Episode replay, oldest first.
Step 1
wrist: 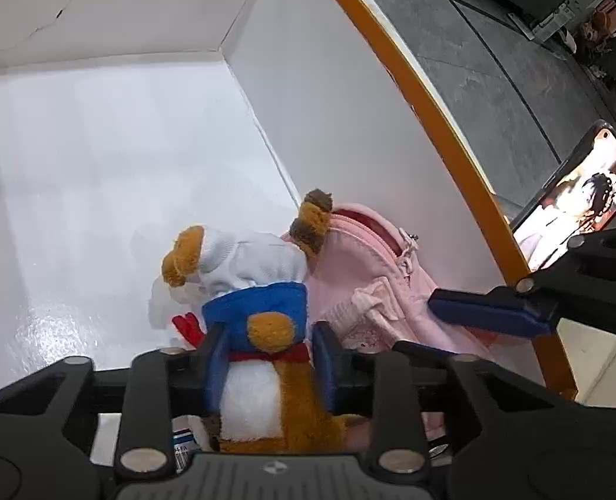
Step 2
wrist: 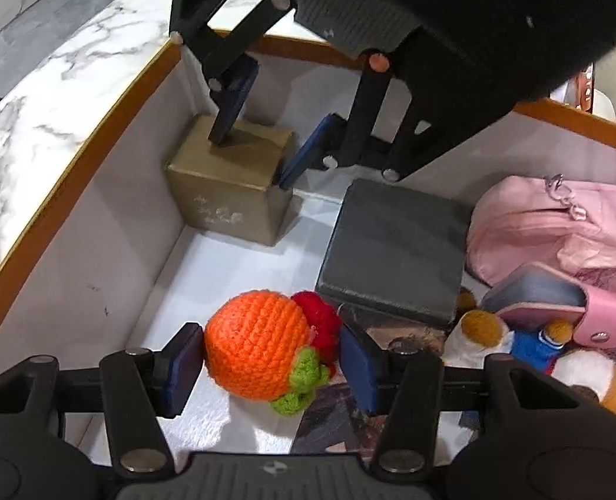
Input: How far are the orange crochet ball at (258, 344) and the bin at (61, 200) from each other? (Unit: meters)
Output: 0.101
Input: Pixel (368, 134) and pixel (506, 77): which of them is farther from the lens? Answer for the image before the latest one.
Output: pixel (506, 77)
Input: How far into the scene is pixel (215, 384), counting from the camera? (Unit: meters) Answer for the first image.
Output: 0.105
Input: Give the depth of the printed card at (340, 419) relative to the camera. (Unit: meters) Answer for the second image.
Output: 0.219
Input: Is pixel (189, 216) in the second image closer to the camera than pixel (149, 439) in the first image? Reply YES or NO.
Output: NO
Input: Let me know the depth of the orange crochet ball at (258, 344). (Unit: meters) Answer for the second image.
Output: 0.146
